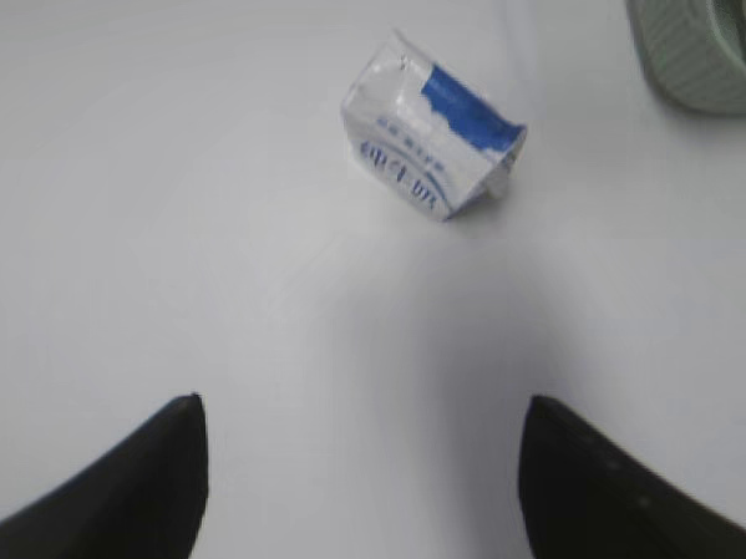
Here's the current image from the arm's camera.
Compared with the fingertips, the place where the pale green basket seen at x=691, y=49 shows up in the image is higher.
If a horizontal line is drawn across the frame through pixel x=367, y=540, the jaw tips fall above it.
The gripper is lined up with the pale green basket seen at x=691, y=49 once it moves 147 mm to the right and 73 mm up.
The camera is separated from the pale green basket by 272 mm.
